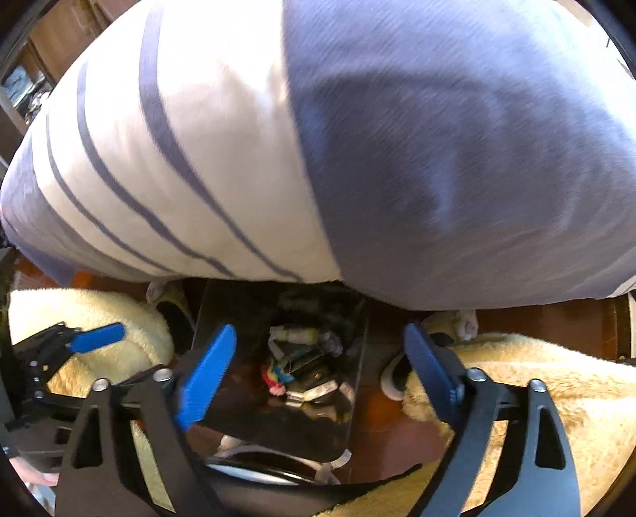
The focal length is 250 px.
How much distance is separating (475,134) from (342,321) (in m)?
0.413

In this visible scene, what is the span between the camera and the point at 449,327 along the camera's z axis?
36.7 cm

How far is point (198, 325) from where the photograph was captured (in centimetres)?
26.2

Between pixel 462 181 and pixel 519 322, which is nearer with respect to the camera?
pixel 462 181

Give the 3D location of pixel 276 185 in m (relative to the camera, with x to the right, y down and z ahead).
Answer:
(-0.015, -0.027, 0.084)

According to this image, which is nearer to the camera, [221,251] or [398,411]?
[221,251]

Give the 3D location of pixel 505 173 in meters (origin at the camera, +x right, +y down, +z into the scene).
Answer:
(0.063, -0.030, 0.060)

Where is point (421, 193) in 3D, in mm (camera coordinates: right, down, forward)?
(35, -23, 76)

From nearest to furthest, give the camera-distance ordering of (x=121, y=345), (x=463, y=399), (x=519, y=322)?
1. (x=463, y=399)
2. (x=121, y=345)
3. (x=519, y=322)

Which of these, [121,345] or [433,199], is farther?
[121,345]

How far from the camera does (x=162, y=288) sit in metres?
0.459

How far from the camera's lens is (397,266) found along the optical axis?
13.9 cm

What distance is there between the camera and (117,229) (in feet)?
0.411

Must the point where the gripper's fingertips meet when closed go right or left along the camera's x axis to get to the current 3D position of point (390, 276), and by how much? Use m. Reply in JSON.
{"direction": "right", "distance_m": 0.047}

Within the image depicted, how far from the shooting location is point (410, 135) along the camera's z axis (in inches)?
2.31

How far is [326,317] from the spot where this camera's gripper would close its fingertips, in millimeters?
324

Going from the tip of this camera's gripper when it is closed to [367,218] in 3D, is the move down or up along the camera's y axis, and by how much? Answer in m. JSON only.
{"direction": "up", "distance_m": 0.054}

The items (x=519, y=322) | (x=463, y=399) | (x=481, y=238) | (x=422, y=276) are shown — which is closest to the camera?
(x=463, y=399)

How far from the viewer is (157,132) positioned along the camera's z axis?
6.5 centimetres

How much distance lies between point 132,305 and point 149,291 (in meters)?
0.137

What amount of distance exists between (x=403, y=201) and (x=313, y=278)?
0.142m

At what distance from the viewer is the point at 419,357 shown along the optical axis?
0.095m

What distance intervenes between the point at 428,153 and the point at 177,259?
18.3 centimetres

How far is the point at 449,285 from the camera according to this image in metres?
0.151

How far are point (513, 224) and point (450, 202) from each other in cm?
3.7

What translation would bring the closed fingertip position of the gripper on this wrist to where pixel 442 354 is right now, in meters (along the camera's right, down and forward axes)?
(0.048, 0.000, -0.046)

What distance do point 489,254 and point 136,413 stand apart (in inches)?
6.60
